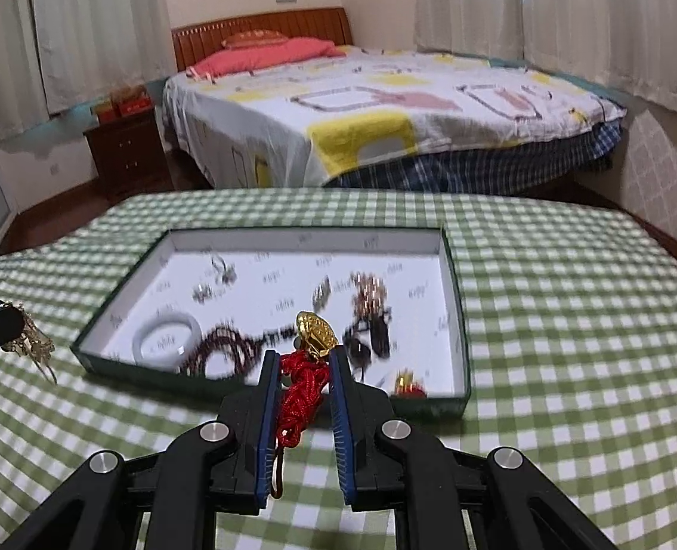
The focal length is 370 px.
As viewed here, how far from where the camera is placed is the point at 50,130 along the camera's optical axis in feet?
5.739

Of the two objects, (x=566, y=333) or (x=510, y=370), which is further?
(x=566, y=333)

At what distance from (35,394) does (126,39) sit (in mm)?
2422

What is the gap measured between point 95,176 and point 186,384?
2.578 m

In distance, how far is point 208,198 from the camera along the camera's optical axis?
0.607 m

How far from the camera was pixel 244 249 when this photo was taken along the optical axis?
0.421 meters

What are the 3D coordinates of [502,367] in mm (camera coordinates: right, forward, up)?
(134, 270, -75)

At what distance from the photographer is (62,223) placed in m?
1.771

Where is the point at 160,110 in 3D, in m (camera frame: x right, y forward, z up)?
(-1.185, 2.078, 1.121)

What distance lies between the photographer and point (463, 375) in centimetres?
23.7

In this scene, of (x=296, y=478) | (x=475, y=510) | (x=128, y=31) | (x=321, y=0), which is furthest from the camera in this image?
(x=321, y=0)

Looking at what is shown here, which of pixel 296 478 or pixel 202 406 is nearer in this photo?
pixel 296 478

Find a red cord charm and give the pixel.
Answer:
(304, 391)

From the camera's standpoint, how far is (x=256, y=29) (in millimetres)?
2162

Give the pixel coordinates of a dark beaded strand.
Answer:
(229, 354)

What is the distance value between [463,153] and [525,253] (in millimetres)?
438

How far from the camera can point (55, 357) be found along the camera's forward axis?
0.967 feet

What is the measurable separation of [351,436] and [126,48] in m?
2.610

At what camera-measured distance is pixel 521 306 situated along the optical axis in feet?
1.051

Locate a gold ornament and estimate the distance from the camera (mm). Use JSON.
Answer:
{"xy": [316, 333], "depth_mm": 134}
